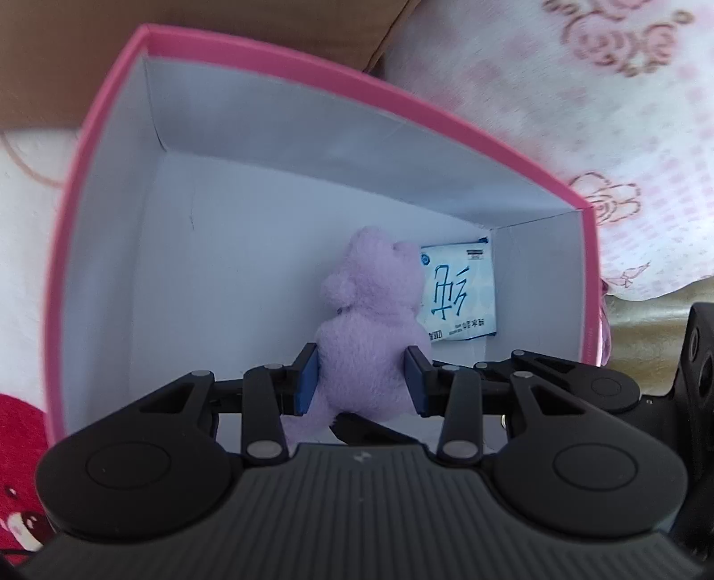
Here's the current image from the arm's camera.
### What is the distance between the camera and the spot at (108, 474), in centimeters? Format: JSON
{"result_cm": 5}

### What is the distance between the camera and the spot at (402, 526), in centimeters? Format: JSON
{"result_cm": 5}

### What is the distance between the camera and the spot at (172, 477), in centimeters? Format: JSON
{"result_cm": 5}

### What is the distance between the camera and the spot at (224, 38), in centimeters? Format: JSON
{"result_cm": 9}

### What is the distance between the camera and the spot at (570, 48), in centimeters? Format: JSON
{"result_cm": 11}

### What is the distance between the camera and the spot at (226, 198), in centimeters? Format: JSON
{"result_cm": 19}

